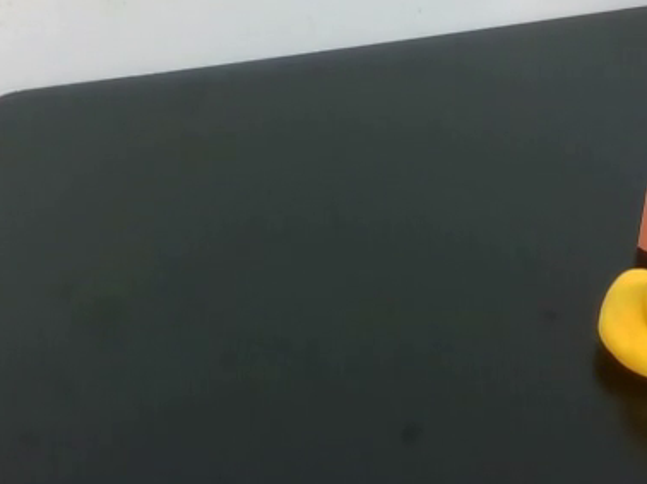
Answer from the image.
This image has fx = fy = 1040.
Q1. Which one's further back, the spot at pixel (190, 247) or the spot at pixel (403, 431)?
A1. spot at pixel (190, 247)

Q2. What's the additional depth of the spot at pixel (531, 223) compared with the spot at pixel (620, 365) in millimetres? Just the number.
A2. 84

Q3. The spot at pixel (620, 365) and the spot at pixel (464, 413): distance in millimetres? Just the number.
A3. 71

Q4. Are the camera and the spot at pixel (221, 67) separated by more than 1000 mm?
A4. no

